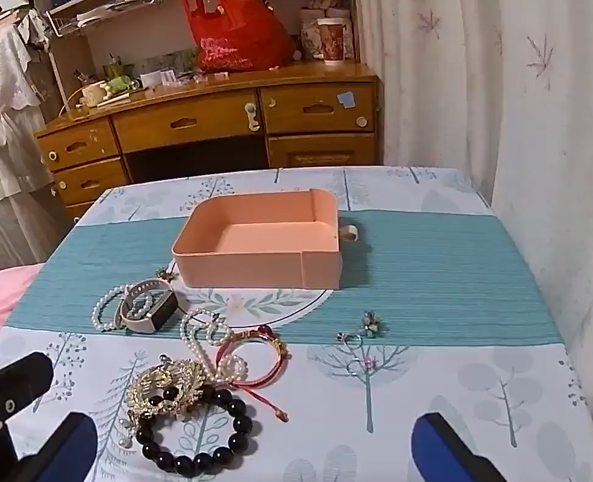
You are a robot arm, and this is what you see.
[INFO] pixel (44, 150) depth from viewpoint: 44.4 in.
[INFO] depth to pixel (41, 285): 17.2 in.
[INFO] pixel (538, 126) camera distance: 13.5 in.
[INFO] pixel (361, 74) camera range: 40.4 in.
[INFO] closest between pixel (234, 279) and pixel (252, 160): Pixel (234, 279).
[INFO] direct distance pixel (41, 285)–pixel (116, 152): 33.4 in.
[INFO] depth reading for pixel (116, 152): 45.5 in.
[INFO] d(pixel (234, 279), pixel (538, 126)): 15.1 in.
